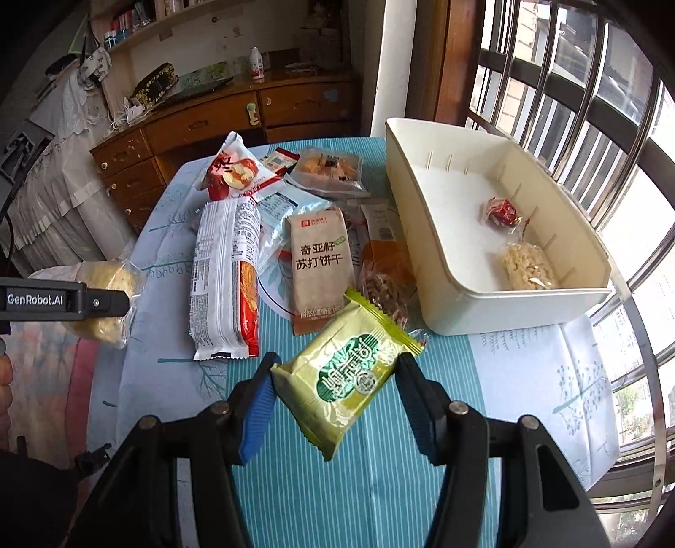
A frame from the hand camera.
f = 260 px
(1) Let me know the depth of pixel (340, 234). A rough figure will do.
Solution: 0.25 meters.
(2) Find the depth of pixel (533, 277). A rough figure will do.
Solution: 0.23 meters.
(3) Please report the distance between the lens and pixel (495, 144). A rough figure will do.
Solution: 0.33 meters.
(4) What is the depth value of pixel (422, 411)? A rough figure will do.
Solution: 0.08 meters.
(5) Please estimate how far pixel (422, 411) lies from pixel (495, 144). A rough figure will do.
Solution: 0.46 meters.
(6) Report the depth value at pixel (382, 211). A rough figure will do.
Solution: 0.30 meters.
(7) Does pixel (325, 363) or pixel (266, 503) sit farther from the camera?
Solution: Pixel (266, 503).
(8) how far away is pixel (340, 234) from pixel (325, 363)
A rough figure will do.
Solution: 0.18 meters.
